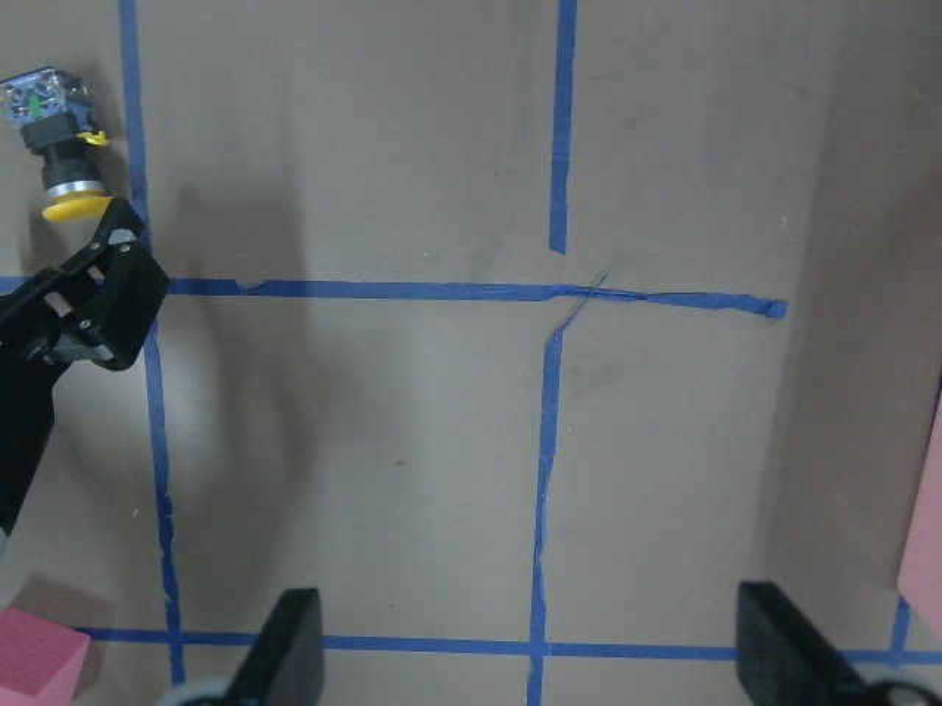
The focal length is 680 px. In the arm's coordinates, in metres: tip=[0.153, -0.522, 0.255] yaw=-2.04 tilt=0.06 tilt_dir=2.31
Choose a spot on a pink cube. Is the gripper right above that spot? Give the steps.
Pink cube: pixel (40, 653)
Spot straight below the gripper: (505, 385)
Error right in the picture ≈ -0.296 m
Error up in the picture ≈ -0.164 m
Picture right, in the arm's axes = (cos(yaw), sin(yaw)) = (cos(-2.04), sin(-2.04)) = (-0.452, -0.892)
Picture up, in the arm's axes = (-sin(yaw), cos(yaw)) = (0.892, -0.452)
Move = error right × picture right + error up × picture up = -0.296 × (-0.452, -0.892) + (-0.164) × (0.892, -0.452) = (-0.012, 0.338) m
New position = tip + move = (0.153, -0.522) + (-0.012, 0.338) = (0.141, -0.184) m
Length of the move = √((-0.012)² + 0.338²) = 0.338 m
Lined up (within 0.02 m)? 0.338 ≥ 0.02, so no
